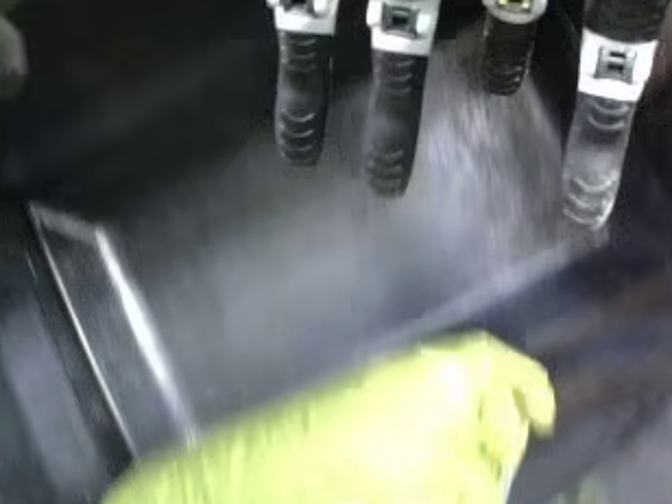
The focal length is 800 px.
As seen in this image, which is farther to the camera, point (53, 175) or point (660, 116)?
point (53, 175)

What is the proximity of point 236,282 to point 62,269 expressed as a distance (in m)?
0.097

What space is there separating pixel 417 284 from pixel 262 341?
90 mm

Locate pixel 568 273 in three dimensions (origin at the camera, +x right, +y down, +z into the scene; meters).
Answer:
(0.117, 0.013, 0.397)

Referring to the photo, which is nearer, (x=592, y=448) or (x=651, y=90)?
(x=592, y=448)

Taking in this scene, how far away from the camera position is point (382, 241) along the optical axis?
0.424 m

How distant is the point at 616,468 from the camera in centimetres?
16.1

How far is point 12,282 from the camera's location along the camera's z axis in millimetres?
398

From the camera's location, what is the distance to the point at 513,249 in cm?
40.7

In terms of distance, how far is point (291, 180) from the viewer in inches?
17.05

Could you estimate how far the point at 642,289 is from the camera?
357 mm

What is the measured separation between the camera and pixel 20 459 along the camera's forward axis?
35.3 centimetres

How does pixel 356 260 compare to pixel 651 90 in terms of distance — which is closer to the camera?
pixel 651 90

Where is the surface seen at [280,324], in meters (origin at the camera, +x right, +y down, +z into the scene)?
(-0.030, 0.039, 0.437)

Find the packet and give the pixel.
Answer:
(326, 483)

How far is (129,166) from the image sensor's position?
40.8 cm

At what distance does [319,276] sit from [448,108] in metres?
0.113

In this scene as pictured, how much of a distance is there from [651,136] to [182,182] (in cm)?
24.7
